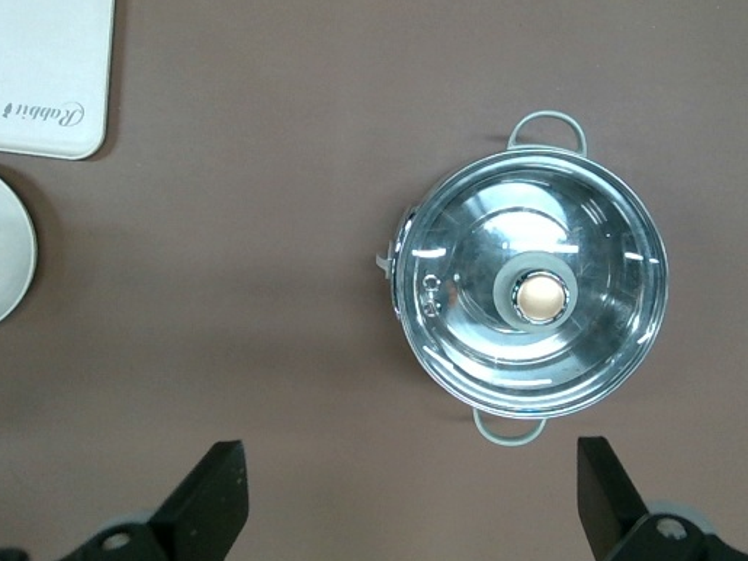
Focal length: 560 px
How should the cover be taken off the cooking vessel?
Grip the round knob in the middle and lift it straight up gently, since the glass could break.
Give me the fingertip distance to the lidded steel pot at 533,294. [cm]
29.3 cm
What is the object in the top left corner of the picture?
A white panel with rounded corners
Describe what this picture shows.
A top-down view of a brown surface with a glass-lidded metal pot on the right, parts of two white objects at the left edge, and two dark gripper fingers at the bottom.
